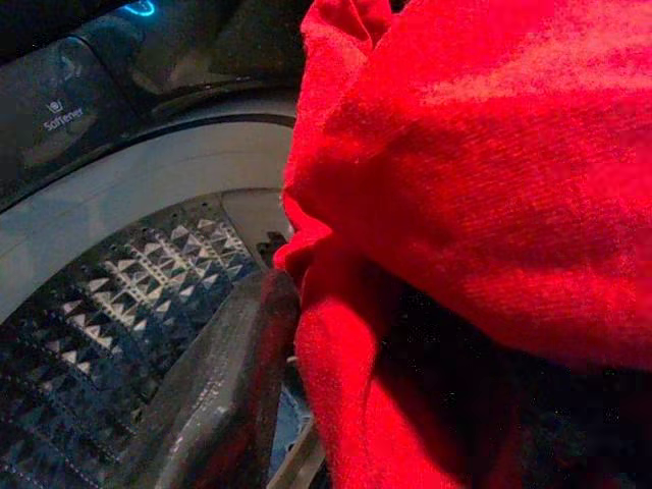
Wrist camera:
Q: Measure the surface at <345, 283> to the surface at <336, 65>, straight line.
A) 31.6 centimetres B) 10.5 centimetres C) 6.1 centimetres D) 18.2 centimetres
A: C)
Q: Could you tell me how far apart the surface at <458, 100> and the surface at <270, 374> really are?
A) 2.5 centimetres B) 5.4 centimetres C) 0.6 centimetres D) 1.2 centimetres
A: B)
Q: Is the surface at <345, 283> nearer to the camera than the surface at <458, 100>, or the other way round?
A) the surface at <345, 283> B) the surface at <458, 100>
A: B)
